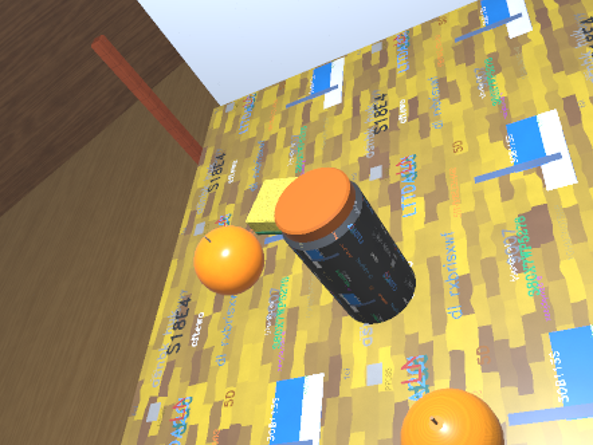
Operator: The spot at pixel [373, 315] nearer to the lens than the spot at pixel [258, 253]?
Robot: yes
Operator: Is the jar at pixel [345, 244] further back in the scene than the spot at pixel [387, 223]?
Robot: no
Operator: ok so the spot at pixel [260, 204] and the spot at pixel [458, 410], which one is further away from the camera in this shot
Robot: spot at pixel [260, 204]
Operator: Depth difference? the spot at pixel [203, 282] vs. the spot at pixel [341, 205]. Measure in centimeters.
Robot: 19.5
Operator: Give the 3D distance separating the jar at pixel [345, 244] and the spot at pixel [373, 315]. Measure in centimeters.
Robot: 10.5
